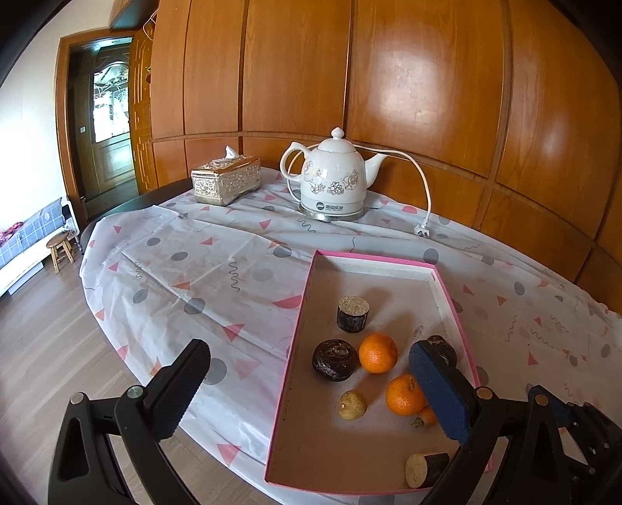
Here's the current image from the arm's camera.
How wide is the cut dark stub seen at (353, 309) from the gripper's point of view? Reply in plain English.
The cut dark stub seen at (353, 309) is approximately 3.3 centimeters in width.

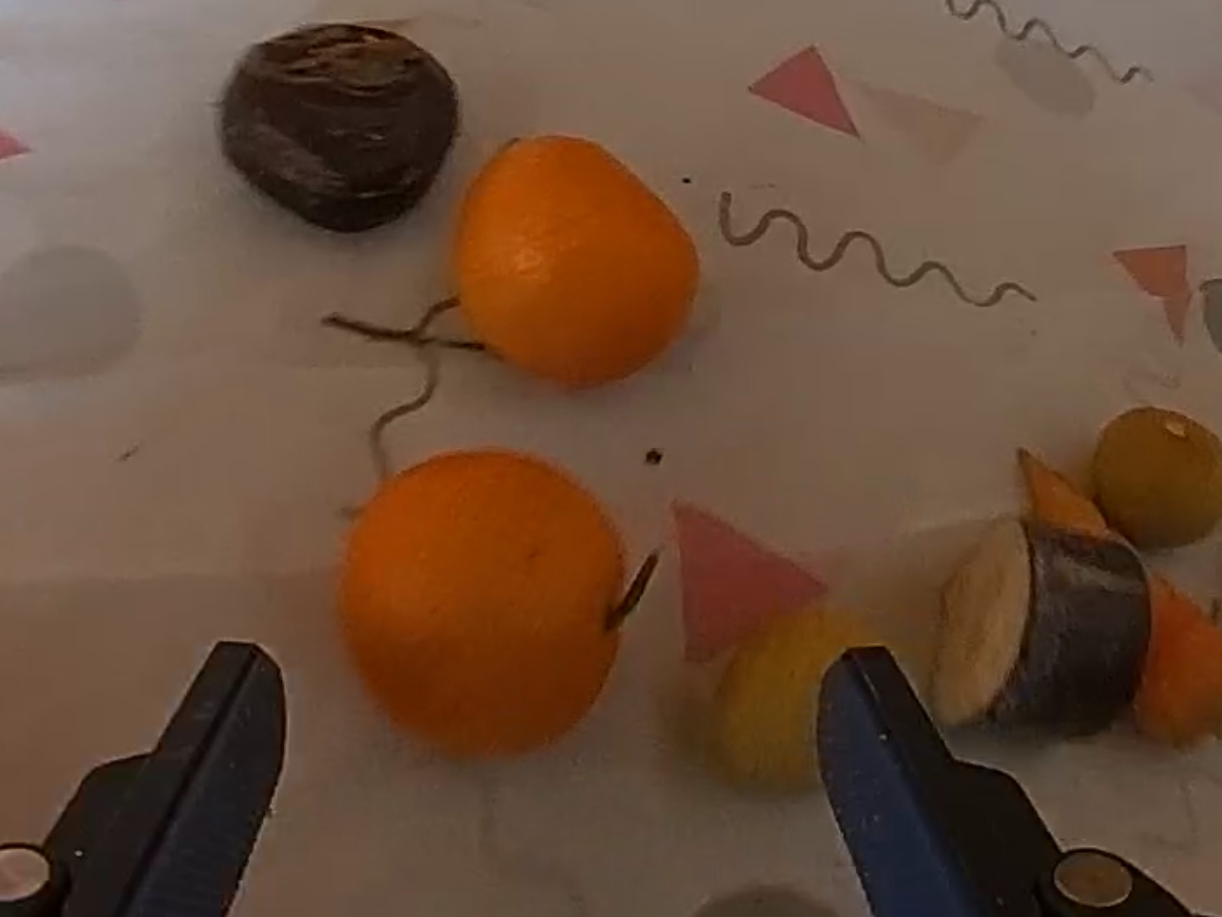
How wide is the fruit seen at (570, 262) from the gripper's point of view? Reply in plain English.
The fruit seen at (570, 262) is approximately 3.8 centimeters in width.

